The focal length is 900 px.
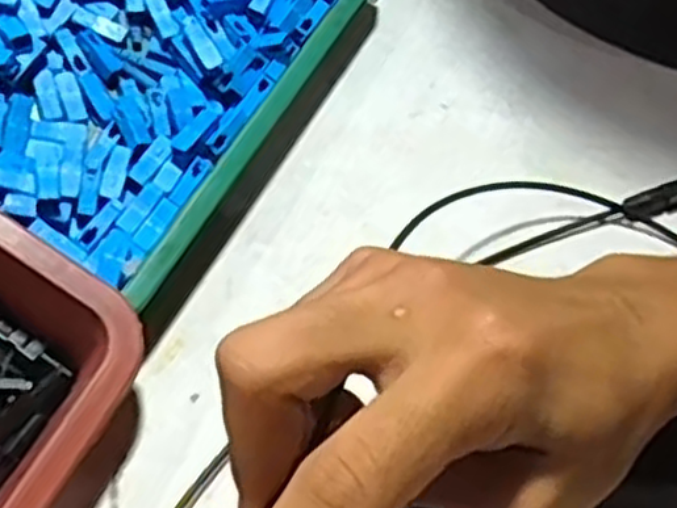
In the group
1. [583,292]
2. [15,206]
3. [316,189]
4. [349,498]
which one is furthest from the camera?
[316,189]

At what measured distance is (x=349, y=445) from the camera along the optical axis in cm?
18.9

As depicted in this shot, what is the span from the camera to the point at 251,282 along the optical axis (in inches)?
14.98

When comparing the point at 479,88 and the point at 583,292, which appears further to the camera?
the point at 479,88

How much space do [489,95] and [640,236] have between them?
0.337ft

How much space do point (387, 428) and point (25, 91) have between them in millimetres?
266

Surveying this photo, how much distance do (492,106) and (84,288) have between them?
0.680 feet

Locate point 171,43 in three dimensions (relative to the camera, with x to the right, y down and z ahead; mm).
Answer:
(-78, -99, 415)

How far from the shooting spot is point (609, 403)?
21.9 cm

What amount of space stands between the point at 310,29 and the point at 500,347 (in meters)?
0.268

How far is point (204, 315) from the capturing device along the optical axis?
372 millimetres

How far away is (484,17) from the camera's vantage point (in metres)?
0.458

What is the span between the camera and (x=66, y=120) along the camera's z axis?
1.282ft

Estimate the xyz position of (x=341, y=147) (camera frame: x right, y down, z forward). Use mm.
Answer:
(1, -50, 417)

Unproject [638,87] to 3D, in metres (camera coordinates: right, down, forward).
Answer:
(0.147, -0.082, 0.427)

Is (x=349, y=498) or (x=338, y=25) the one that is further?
(x=338, y=25)

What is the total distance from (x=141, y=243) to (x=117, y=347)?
0.059 m

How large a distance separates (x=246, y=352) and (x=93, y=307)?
0.144 metres

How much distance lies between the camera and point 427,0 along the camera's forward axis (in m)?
0.468

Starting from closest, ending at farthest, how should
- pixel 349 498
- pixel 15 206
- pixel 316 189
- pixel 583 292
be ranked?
pixel 349 498 < pixel 583 292 < pixel 15 206 < pixel 316 189

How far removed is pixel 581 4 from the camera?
1.415 ft

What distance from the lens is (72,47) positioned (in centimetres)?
40.3

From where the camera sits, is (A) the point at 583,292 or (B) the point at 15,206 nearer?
(A) the point at 583,292
